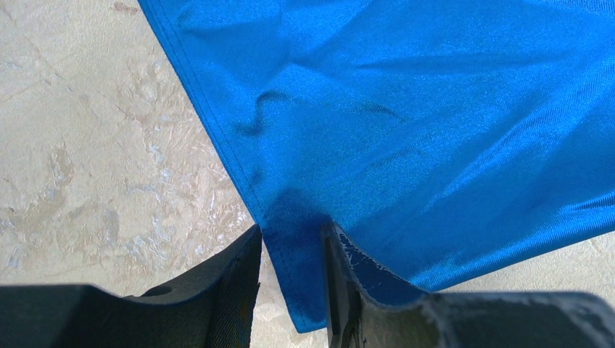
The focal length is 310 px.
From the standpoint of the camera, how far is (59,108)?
0.163m

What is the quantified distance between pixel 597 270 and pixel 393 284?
0.393 ft

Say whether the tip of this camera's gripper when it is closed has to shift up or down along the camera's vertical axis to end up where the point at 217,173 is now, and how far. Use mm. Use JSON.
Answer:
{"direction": "up", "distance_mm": 27}

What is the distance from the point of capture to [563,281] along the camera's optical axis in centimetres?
14.0

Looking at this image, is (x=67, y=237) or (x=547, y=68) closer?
(x=547, y=68)

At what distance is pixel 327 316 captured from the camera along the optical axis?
0.150 m

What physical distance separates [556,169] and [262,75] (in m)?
0.135

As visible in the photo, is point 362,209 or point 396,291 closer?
point 396,291

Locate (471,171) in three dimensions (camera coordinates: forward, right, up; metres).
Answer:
(0.138, 0.071, 0.003)

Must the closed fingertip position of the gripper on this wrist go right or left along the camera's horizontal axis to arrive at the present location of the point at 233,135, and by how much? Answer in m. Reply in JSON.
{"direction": "left", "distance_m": 0.030}

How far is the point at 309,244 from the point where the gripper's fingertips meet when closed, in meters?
0.013

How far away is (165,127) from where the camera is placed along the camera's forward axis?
15.6 cm

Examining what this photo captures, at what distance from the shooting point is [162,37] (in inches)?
5.73

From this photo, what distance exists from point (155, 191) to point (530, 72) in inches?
7.22

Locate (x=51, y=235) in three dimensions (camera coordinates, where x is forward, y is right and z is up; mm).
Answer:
(180, -152, -34)

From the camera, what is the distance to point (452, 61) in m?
0.130

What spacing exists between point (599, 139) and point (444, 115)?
0.063m

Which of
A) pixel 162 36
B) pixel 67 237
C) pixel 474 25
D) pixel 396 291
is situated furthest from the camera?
pixel 67 237

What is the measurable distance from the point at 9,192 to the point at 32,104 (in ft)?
0.182

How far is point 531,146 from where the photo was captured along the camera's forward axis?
0.133 meters

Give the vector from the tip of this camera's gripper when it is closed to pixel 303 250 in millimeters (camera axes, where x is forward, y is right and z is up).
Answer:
(8, 3, -12)

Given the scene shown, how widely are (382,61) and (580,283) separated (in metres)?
0.133

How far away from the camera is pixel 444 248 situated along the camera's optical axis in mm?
146

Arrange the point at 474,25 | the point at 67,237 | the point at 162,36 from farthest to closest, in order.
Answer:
1. the point at 67,237
2. the point at 162,36
3. the point at 474,25

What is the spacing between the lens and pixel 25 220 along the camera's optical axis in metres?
0.180

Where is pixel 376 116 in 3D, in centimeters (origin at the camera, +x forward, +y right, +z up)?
(13.8, 2.9, 2.7)

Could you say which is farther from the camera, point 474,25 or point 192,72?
point 192,72
